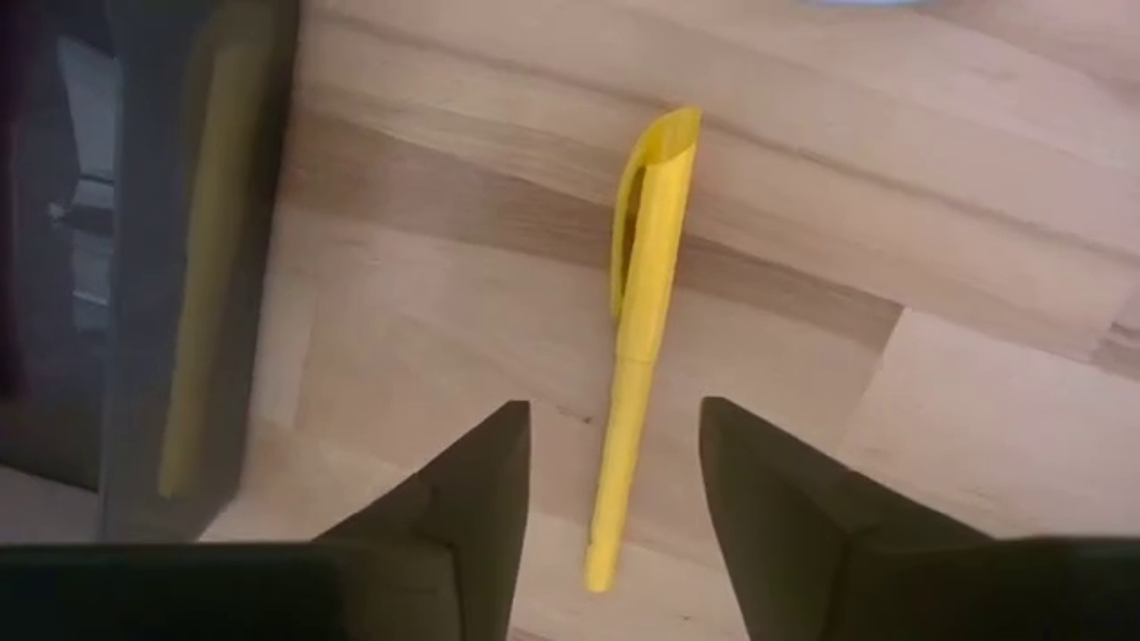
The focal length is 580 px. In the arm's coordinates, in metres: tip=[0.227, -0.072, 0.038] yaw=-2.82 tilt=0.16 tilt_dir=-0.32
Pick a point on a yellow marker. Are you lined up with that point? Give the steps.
Yellow marker: pixel (642, 339)
Spot straight below the gripper: (626, 350)
Offset right in the image ≈ 0.004 m
Offset up in the image ≈ 0.003 m
Image right, in the arm's axes = (cos(yaw), sin(yaw)) = (cos(-2.82), sin(-2.82)) = (-0.949, -0.316)
Image up, in the arm's axes = (-sin(yaw), cos(yaw)) = (0.316, -0.949)
Move = offset right × image right + offset up × image up = 0.004 × (-0.949, -0.316) + 0.003 × (0.316, -0.949) = (-0.003, -0.004) m
Target = tip + move = (0.227, -0.072) + (-0.003, -0.004) = (0.224, -0.076) m
Distance to move = √((-0.003)² + (-0.004)²) = 0.005 m
Lined up (within 0.02 m)? 0.005 < 0.02, so yes
